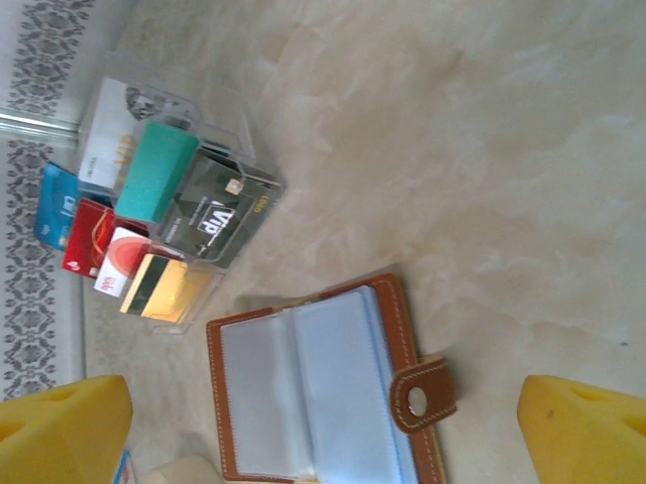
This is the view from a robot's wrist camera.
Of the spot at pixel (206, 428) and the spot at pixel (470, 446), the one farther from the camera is the spot at pixel (206, 428).
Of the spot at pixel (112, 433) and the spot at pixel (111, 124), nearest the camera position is the spot at pixel (112, 433).
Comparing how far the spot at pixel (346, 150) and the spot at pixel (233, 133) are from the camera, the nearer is the spot at pixel (346, 150).
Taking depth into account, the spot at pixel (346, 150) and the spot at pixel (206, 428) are 10 in apart.
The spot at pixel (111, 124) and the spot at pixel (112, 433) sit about 9 in from each other.
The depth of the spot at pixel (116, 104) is 10 in.
